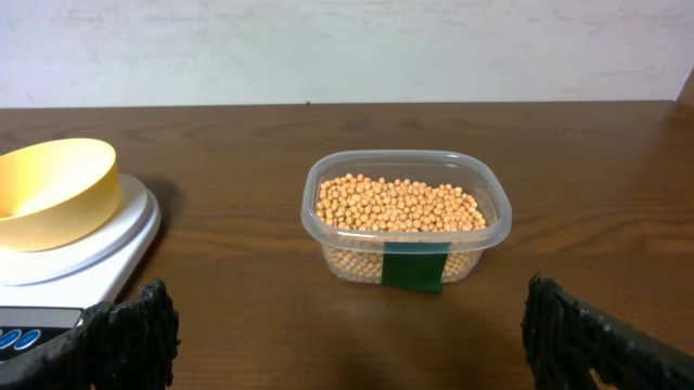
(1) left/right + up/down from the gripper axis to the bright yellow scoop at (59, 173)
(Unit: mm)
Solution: 270 mm to the left, then 49 mm down
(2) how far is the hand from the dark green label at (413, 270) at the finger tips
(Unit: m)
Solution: 0.191 m
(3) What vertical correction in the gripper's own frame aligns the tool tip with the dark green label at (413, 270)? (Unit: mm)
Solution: 99 mm down
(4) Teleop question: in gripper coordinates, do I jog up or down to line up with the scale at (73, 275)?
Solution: down
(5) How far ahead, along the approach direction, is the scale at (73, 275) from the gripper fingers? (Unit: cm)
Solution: 15.7 cm
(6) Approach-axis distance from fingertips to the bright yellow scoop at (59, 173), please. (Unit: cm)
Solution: 23.4 cm
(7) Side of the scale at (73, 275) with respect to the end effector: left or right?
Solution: left
